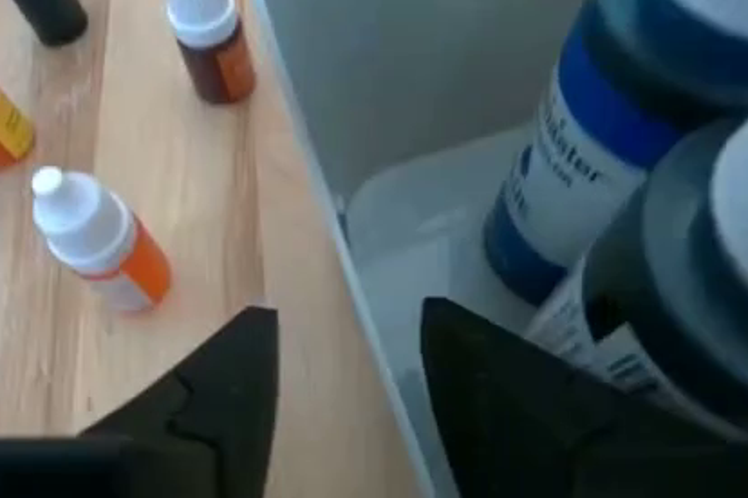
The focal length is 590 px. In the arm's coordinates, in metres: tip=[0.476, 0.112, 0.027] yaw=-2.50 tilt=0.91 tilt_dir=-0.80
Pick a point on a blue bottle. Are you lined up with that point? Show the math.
Blue bottle: at (673, 64)
Going straight down, the gripper lands at: (362, 364)
Gap right in the picture ≈ 0.041 m
Gap up in the picture ≈ 0.012 m
Picture right, in the arm's axes = (cos(yaw), sin(yaw)) = (cos(-2.50), sin(-2.50)) = (-0.801, -0.598)
Picture up, in the arm's axes = (-sin(yaw), cos(yaw)) = (0.598, -0.801)
Move = gap right * picture right + gap up * picture up = 0.041 * (-0.801, -0.598) + 0.012 * (0.598, -0.801) = (-0.026, -0.034) m
Target = tip + move = (0.476, 0.112) + (-0.026, -0.034) = (0.450, 0.078) m
Distance to move = sqrt((-0.026)^2 + (-0.034)^2) = 0.043 m
Lined up (within 0.02 m)? 0.043 >= 0.02, so no
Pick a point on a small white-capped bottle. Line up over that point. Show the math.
Small white-capped bottle: at (102, 242)
Going straight down, the gripper lands at: (362, 364)
Gap right in the picture ≈ -0.051 m
Gap up in the picture ≈ 0.018 m
Picture right, in the arm's axes = (cos(yaw), sin(yaw)) = (cos(-2.50), sin(-2.50)) = (-0.801, -0.598)
Picture up, in the arm's axes = (-sin(yaw), cos(yaw)) = (0.598, -0.801)
Move = gap right * picture right + gap up * picture up = -0.051 * (-0.801, -0.598) + 0.018 * (0.598, -0.801) = (0.052, 0.016) m
Target = tip + move = (0.476, 0.112) + (0.052, 0.016) = (0.528, 0.128) m
Distance to move = sqrt(0.052^2 + 0.016^2) = 0.054 m
Lined up already (within 0.02 m)? 0.054 >= 0.02, so no
